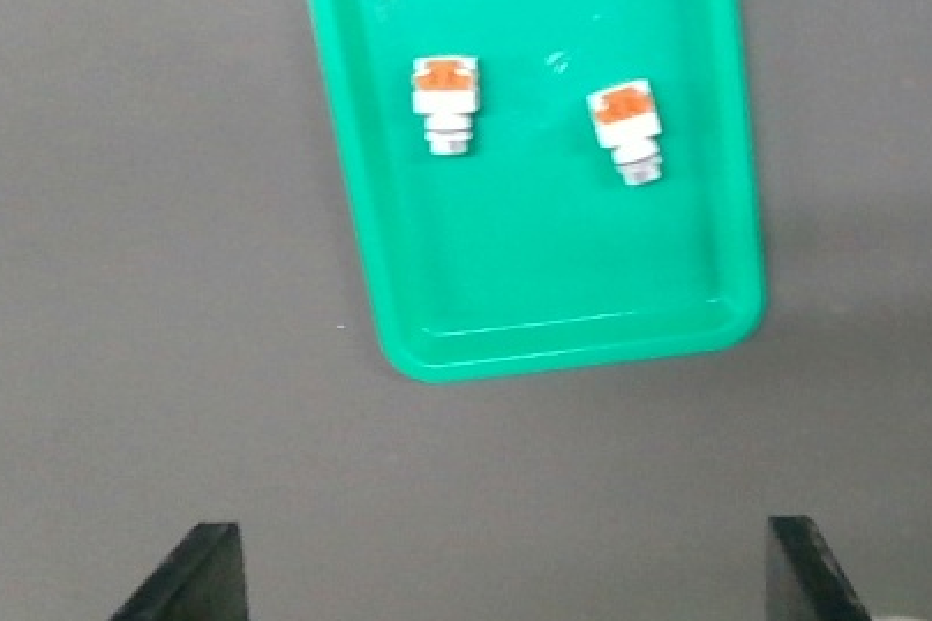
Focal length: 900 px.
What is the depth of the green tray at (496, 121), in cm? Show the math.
Actual size ≈ 26.6 cm
Opposite edges: (339, 148), (744, 80)
Size in pixels = √((744 − 339)² + (148 − 80)²) = 411 px
Depth = focal length × actual size ÷ size in pixels = 900 × 26.6 ÷ 411 = 58.2 cm
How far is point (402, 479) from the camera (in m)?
0.680
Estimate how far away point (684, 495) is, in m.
0.670
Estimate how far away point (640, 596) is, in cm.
69.6
